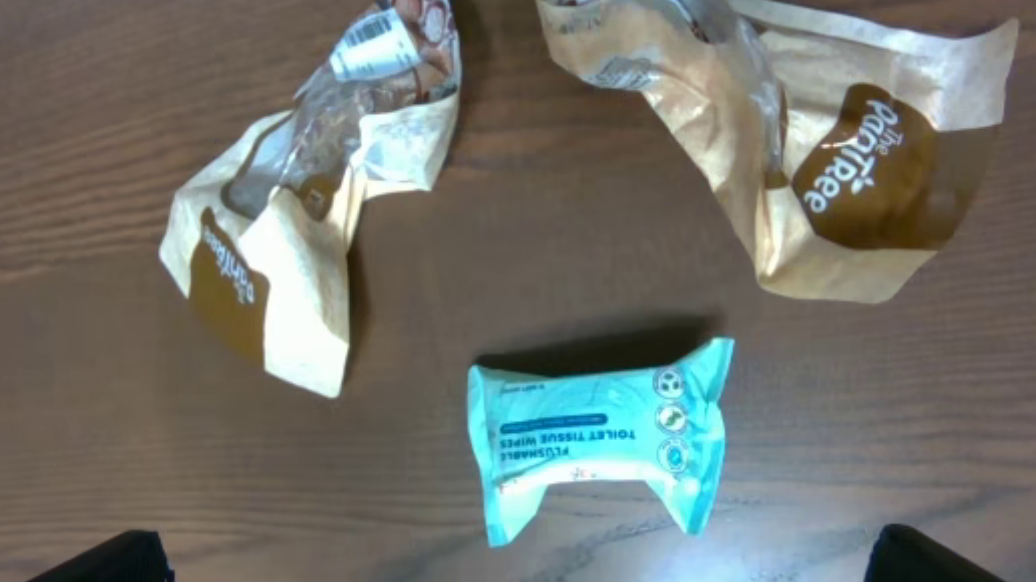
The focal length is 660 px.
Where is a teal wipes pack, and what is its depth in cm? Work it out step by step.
Position in the image: (621, 426)
Edge pixels: (474, 450), (724, 435)
Apparent size = √((724 − 474)² + (450 − 435)²) = 250 px
True size ≈ 11.4 cm
Depth = focal length × true size / apparent size = 660 × 11.4 / 250 = 30.1 cm
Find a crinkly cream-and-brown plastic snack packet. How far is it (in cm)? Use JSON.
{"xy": [830, 111], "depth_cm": 25.9}
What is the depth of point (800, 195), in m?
0.262
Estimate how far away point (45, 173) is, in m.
0.417
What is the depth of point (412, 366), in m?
0.350
